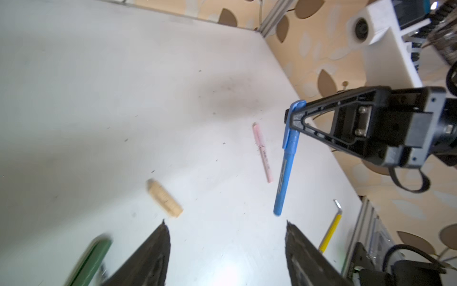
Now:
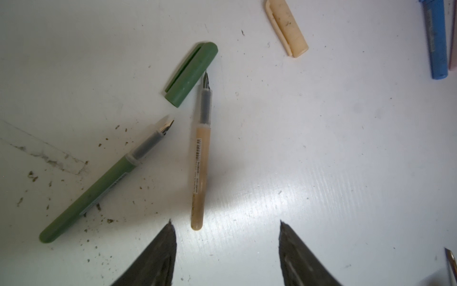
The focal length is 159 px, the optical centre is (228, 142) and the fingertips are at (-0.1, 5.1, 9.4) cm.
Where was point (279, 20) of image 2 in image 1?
[160, 199]
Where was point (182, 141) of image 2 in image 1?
out of view
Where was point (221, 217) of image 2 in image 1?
out of view
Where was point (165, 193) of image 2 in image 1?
out of view
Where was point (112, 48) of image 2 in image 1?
out of view
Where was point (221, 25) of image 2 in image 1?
[115, 216]
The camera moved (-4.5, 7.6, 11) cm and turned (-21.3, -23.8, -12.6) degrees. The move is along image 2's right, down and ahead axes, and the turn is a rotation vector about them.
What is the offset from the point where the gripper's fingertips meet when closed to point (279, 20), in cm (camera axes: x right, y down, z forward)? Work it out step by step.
Match in image 1: (160, 199)
Lens distortion: small, but non-square pixels can throw off triangulation
Estimated depth ≈ 14.4 cm
Right of the camera ≈ 4.6 cm
Down from the camera ≈ -10.3 cm
Offset = (right, down, depth) − fingertips = (4.6, -10.3, 14.4) − (-0.1, 5.1, 9.4) = (4.7, -15.4, 5.0) cm
Between the fingers? no
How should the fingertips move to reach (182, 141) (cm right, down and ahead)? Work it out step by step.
Match in image 1: out of view, so can't triangulate
Estimated depth ≈ 13.7 cm
Right of the camera = (x − centre x) × depth / focal length = (182 − 228) × 13.7 / 159 = -4.0 cm
Down from the camera = (y − centre y) × depth / focal length = (141 − 142) × 13.7 / 159 = -0.1 cm
Offset = (right, down, depth) − fingertips = (-4.0, -0.1, 13.7) − (-0.1, 5.1, 9.4) = (-3.9, -5.2, 4.3) cm
Between the fingers? no
